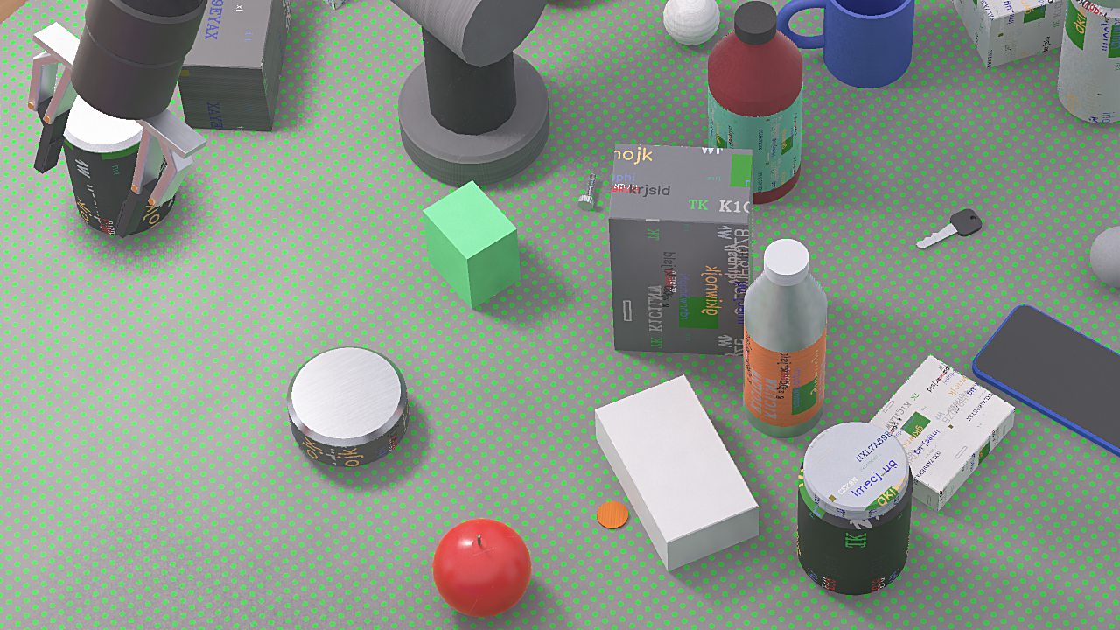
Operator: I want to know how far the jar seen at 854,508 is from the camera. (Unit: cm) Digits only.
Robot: 256
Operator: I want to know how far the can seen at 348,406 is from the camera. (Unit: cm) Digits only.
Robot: 271
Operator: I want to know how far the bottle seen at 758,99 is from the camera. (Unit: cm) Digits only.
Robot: 274
